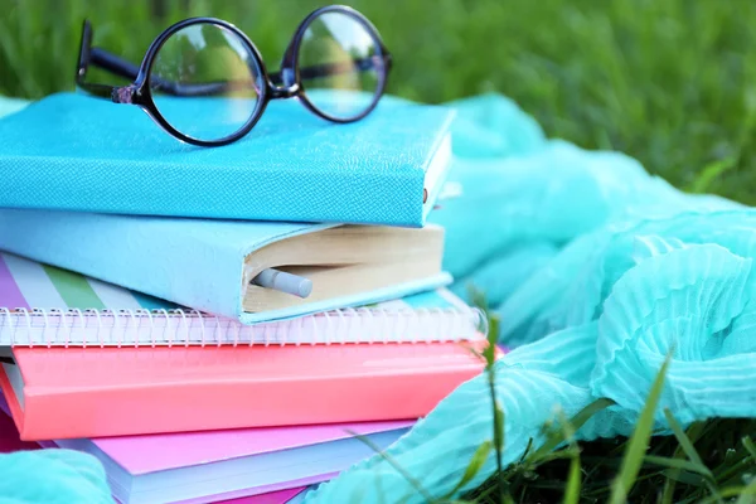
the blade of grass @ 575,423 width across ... 0.2 inches
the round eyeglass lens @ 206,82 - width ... 1.8 inches
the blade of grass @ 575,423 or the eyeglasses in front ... the blade of grass
